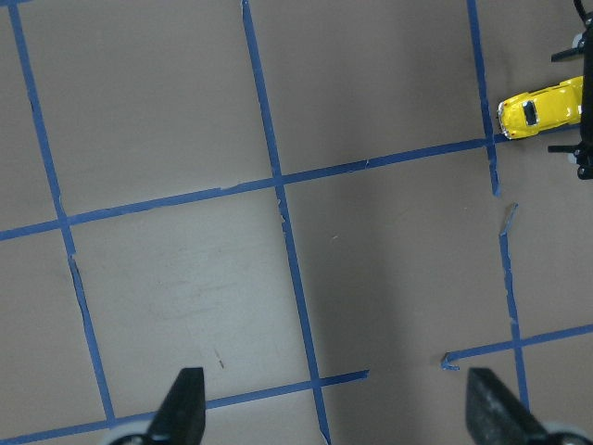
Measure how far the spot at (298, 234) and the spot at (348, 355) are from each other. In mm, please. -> 155
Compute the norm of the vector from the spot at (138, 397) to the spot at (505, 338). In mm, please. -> 435
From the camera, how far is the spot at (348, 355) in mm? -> 503
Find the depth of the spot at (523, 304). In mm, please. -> 504
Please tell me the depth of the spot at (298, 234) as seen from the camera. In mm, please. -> 487
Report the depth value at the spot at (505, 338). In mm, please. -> 507
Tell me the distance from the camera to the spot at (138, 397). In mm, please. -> 499
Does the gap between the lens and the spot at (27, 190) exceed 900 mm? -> nope
